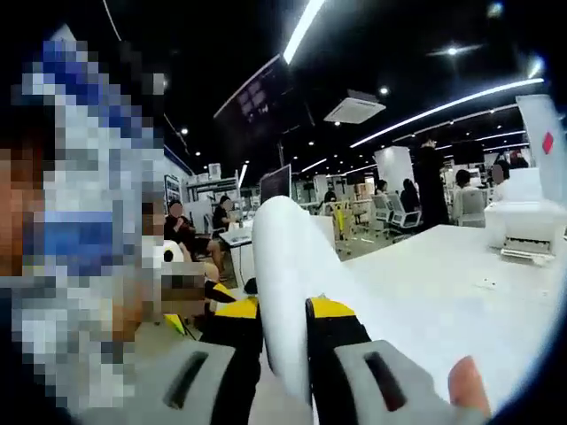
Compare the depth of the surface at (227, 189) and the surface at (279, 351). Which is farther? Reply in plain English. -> The surface at (227, 189).
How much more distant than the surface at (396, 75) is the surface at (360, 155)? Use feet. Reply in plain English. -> Roughly 10.9 feet.
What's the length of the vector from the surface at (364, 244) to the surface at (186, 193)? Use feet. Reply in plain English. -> Straight line: 14.3 feet.
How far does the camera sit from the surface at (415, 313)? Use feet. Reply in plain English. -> Somewhere near 0.9 feet.
